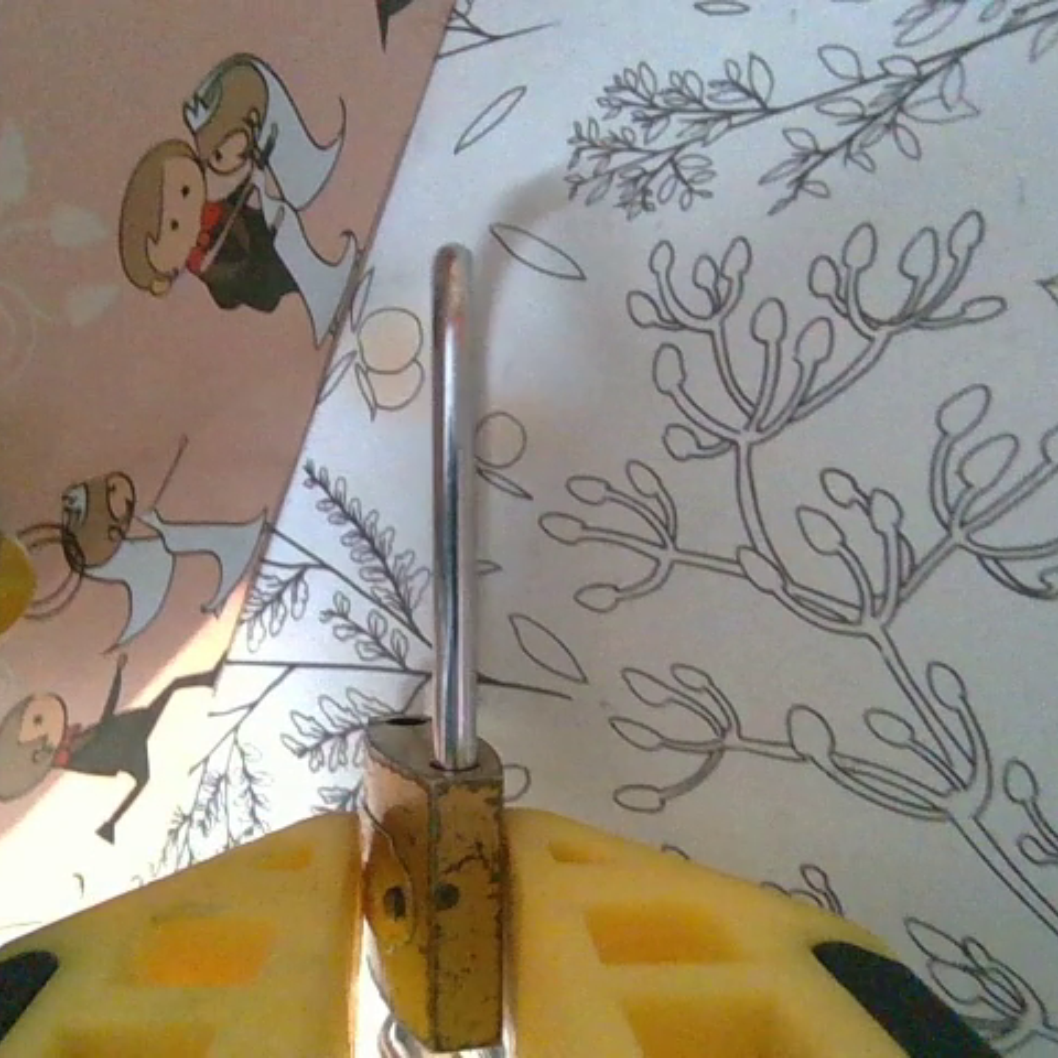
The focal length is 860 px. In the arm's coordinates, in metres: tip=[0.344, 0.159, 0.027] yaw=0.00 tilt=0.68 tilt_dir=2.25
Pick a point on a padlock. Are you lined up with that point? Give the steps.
Padlock: at (435, 871)
Spot straight below the gripper: (429, 856)
Error right in the picture: about 0.004 m
Error up in the picture: about 0.001 m
Picture right, in the arm's axes = (cos(yaw), sin(yaw)) = (cos(0.00), sin(0.00)) = (1.000, 0.000)
Picture up, in the arm's axes = (-sin(yaw), cos(yaw)) = (0.000, 1.000)
Move = error right * picture right + error up * picture up = 0.004 * (1.000, 0.000) + 0.001 * (0.000, 1.000) = (0.004, 0.001) m
Target = tip + move = (0.344, 0.159) + (0.004, 0.001) = (0.348, 0.160) m
Length of the move = sqrt(0.004^2 + 0.001^2) = 0.004 m
Lined up (within 0.02 m)? 0.004 < 0.02, so yes
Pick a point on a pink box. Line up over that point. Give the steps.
Pink box: at (38, 243)
Spot straight below the gripper: (429, 856)
Error right in the picture: about -0.016 m
Error up in the picture: about 0.058 m
Picture right, in the arm's axes = (cos(yaw), sin(yaw)) = (cos(0.00), sin(0.00)) = (1.000, 0.000)
Picture up, in the arm's axes = (-sin(yaw), cos(yaw)) = (0.000, 1.000)
Move = error right * picture right + error up * picture up = -0.016 * (1.000, 0.000) + 0.058 * (0.000, 1.000) = (-0.016, 0.058) m
Target = tip + move = (0.344, 0.159) + (-0.016, 0.058) = (0.328, 0.217) m
Length of the move = sqrt((-0.016)^2 + 0.058^2) = 0.060 m
Already lined up (within 0.02 m)? 0.060 >= 0.02, so no
